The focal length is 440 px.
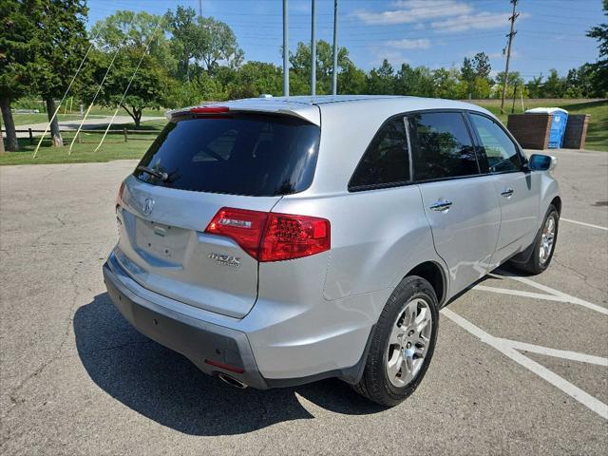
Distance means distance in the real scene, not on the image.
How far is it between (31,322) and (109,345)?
0.84 m

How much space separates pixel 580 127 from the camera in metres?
27.9

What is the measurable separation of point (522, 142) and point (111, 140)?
25550 mm

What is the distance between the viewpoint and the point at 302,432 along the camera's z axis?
244 centimetres

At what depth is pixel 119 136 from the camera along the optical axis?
2881cm

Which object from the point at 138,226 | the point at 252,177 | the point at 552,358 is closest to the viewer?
the point at 252,177

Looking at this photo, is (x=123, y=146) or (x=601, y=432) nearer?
(x=601, y=432)

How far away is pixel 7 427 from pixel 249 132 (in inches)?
82.5

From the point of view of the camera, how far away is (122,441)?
2.34 meters

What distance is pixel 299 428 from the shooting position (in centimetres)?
247

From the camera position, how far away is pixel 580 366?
314 cm

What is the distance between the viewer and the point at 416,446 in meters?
2.34

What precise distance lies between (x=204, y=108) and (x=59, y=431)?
2004mm

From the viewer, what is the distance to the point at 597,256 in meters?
5.68

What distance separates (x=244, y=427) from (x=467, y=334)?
6.60 ft

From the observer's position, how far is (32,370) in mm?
2961

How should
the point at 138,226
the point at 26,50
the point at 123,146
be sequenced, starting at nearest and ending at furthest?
the point at 138,226 → the point at 26,50 → the point at 123,146

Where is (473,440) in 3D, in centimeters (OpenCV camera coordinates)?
(92, 115, 238)

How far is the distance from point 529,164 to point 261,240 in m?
3.32

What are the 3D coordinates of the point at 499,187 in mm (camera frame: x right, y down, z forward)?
(1579, -327, 3551)

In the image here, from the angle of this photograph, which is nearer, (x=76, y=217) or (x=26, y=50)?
(x=76, y=217)

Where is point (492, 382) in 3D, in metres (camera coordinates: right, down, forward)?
(1.25, 1.03, 2.92)

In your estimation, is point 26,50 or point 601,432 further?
point 26,50
